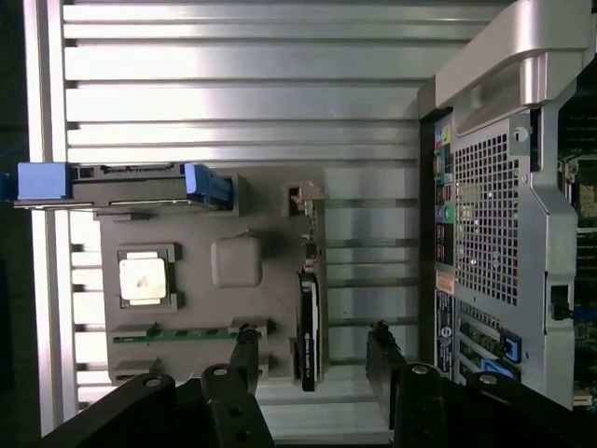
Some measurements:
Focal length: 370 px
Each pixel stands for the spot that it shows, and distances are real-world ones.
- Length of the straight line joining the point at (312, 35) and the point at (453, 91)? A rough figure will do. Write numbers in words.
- six inches
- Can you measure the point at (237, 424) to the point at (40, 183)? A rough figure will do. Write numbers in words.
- seven inches
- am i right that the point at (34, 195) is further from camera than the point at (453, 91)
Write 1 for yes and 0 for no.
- 0
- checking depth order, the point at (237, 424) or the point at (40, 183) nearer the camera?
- the point at (237, 424)
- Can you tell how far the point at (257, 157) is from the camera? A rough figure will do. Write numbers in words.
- fourteen inches
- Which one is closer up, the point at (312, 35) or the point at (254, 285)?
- the point at (254, 285)
